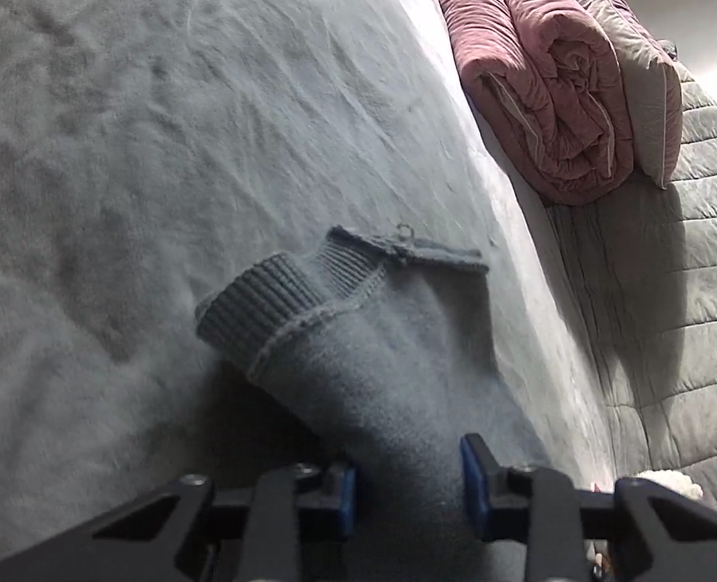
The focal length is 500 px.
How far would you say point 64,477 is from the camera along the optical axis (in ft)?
0.363

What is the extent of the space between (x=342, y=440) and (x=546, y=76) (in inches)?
38.18

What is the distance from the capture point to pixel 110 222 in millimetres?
153

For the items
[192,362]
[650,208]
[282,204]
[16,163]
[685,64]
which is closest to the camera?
[16,163]

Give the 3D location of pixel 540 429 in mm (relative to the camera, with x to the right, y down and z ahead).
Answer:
(199, 152, 512)

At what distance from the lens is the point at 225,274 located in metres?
0.195

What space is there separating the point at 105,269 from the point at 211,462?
7.1cm

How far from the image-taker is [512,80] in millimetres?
866

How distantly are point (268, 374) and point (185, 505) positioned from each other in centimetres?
4.7

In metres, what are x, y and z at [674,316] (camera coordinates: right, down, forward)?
(0.655, 0.045, 0.896)

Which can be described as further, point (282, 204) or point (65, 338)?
point (282, 204)

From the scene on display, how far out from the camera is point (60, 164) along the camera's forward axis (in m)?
0.141

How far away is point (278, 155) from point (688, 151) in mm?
1296

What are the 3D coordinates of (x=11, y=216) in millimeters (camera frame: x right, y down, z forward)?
(-103, -23, 121)

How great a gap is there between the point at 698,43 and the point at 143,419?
2.017m

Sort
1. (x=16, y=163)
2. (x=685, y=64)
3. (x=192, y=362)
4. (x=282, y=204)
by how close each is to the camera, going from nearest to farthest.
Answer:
(x=16, y=163) → (x=192, y=362) → (x=282, y=204) → (x=685, y=64)

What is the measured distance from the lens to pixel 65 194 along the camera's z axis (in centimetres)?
14.0

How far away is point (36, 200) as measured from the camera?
0.427 ft

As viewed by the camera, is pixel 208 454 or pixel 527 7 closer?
pixel 208 454

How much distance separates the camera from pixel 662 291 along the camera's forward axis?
93.6 cm

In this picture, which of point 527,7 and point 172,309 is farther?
point 527,7

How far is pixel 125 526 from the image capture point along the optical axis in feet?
0.258

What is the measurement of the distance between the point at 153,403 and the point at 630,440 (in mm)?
902
